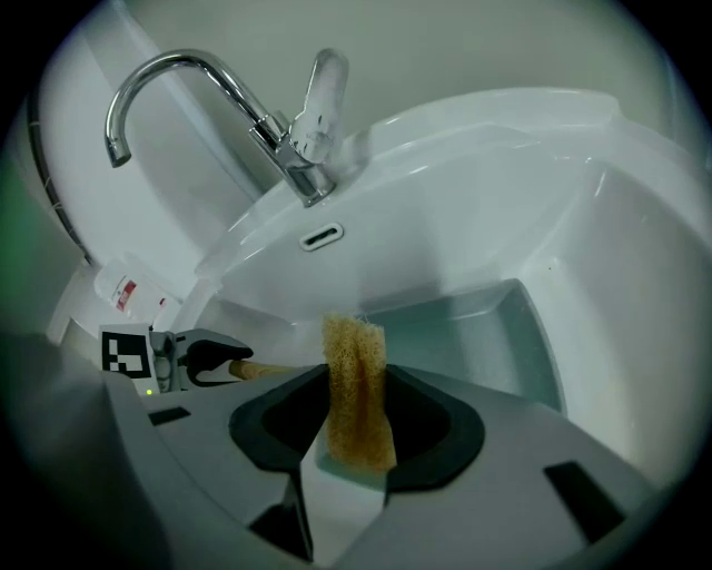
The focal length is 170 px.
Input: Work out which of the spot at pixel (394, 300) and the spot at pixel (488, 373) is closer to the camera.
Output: the spot at pixel (488, 373)
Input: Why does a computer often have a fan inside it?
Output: The fan moves air to keep parts such as the processor from overheating.
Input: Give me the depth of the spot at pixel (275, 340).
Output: 288 millimeters
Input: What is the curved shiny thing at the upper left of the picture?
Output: It is a chrome tap with a curved spout.
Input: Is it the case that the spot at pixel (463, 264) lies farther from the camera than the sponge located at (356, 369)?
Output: yes
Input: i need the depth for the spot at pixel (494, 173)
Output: 95 millimeters
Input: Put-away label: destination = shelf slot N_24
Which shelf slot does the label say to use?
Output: Shelf slot N_24
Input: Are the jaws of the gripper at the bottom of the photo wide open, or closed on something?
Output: Closed on something
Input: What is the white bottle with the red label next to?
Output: The white bottle is next to the basin, on its left side.
